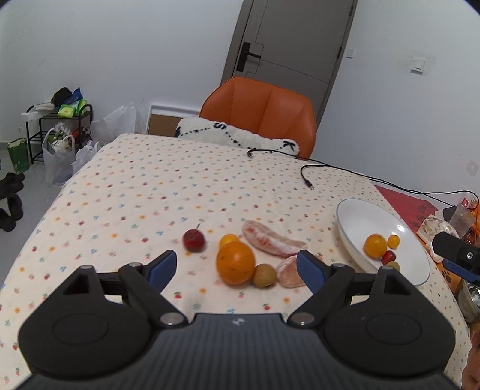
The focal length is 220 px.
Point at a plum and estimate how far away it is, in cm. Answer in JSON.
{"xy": [193, 240], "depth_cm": 23.7}
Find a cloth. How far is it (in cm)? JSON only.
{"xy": [149, 186], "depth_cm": 32.2}
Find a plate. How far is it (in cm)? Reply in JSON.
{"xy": [354, 216], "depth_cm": 36.3}
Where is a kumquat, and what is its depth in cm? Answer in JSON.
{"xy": [393, 241], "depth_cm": 32.6}
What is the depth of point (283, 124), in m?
0.865
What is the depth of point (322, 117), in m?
1.689
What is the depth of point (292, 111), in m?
0.840
